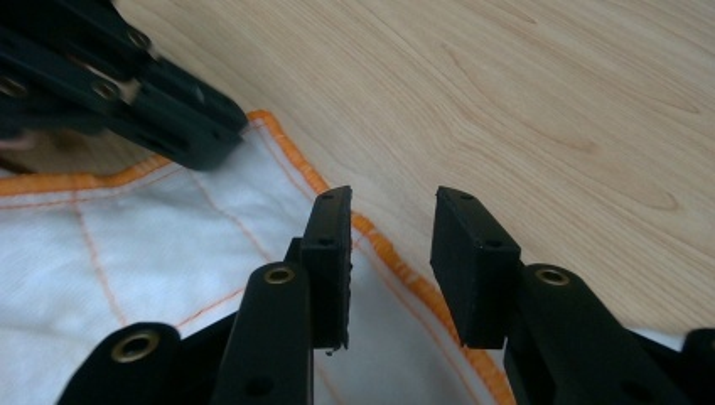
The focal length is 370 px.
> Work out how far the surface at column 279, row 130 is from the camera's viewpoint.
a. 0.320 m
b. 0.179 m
b
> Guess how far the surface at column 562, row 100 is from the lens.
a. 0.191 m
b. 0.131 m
a
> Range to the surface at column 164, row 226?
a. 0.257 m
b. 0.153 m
b
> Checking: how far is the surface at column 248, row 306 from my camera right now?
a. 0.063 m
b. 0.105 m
a
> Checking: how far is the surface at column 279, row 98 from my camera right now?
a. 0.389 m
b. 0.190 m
b
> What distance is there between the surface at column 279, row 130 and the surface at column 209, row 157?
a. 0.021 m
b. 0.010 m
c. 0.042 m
c
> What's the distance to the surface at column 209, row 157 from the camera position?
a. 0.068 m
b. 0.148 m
b
